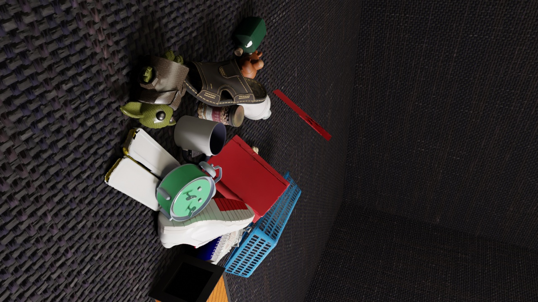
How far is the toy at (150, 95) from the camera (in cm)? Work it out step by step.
Edge pixels: (179, 55), (142, 124)
Physical span ~ 15.5 cm
Span in pixels = sqrt((179 - 142)**2 + (124 - 55)**2) = 78 px
Focal length ~ 390 px
Distance = focal length * physical span / span in pixels = 390 * 15.5 / 78 = 77.5 cm
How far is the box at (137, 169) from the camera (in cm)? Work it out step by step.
Edge pixels: (155, 141), (126, 195)
Physical span ~ 13.1 cm
Span in pixels = sqrt((155 - 126)**2 + (195 - 141)**2) = 61 px
Distance = focal length * physical span / span in pixels = 390 * 13.1 / 61 = 83.8 cm
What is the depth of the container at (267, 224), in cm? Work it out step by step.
Edge pixels: (297, 185), (235, 275)
Physical span ~ 37.8 cm
Span in pixels = sqrt((297 - 235)**2 + (275 - 185)**2) = 109 px
Distance = focal length * physical span / span in pixels = 390 * 37.8 / 109 = 135.2 cm
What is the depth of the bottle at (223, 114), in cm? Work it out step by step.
Edge pixels: (197, 113), (244, 116)
Physical span ~ 11.9 cm
Span in pixels = sqrt((244 - 197)**2 + (116 - 113)**2) = 47 px
Distance = focal length * physical span / span in pixels = 390 * 11.9 / 47 = 98.7 cm
